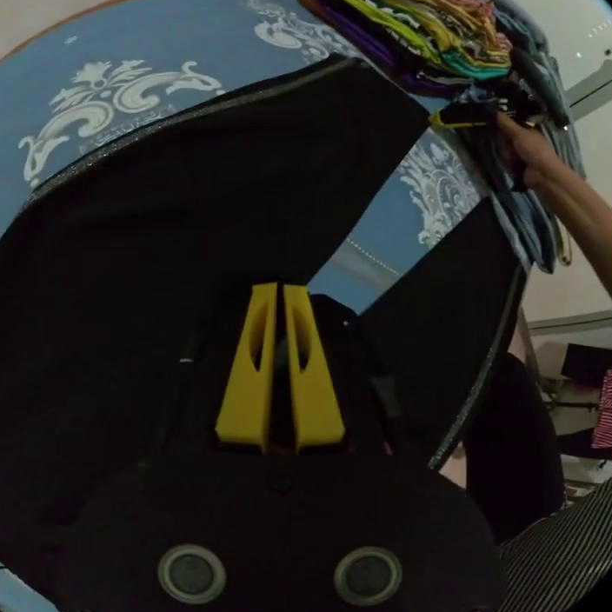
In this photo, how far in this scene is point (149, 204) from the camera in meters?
0.159

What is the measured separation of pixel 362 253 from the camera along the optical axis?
219 millimetres

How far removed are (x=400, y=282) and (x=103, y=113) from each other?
345 mm

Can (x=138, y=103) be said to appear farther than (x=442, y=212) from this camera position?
No

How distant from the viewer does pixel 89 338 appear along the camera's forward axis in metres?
0.126

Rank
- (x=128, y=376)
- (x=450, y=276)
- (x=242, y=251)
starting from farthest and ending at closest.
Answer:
(x=450, y=276)
(x=242, y=251)
(x=128, y=376)

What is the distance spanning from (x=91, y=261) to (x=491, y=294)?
45.6cm

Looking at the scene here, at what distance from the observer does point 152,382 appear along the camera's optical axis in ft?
0.463

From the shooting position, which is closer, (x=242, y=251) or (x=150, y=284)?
(x=150, y=284)

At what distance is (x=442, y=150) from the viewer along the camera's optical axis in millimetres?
308

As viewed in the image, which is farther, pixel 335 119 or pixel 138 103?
pixel 335 119

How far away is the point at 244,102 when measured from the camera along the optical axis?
20.1 cm

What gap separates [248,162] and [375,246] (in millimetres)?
144

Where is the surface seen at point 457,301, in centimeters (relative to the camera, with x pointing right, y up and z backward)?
(17.8, 0.4, -25.7)

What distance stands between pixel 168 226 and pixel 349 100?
279 millimetres

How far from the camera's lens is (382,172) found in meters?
0.243

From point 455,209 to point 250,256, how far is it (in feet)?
0.961

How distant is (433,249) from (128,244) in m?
0.303

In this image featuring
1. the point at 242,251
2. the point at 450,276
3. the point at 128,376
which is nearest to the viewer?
the point at 128,376

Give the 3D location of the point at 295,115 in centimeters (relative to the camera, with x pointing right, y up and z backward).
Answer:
(-0.7, 21.3, -22.3)

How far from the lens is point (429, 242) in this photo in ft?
0.848

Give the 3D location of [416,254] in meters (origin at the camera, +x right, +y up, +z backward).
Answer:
(0.121, 0.055, -0.247)

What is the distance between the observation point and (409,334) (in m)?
0.221
